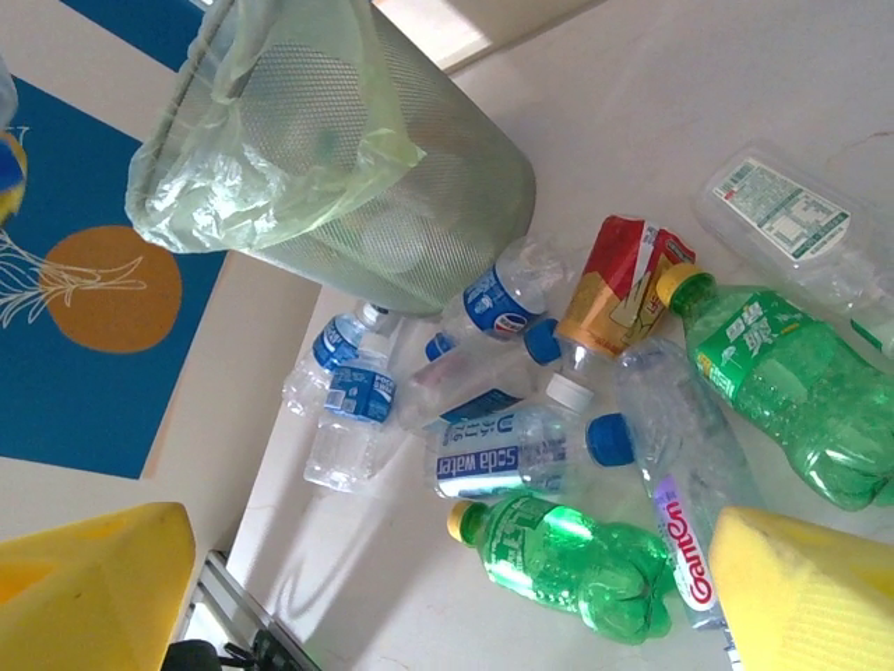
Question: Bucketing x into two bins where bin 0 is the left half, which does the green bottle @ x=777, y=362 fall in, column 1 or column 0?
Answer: column 1

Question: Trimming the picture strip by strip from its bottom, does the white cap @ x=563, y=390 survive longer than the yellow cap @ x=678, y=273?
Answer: no

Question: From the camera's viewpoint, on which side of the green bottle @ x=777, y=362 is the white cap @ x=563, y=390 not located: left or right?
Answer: right

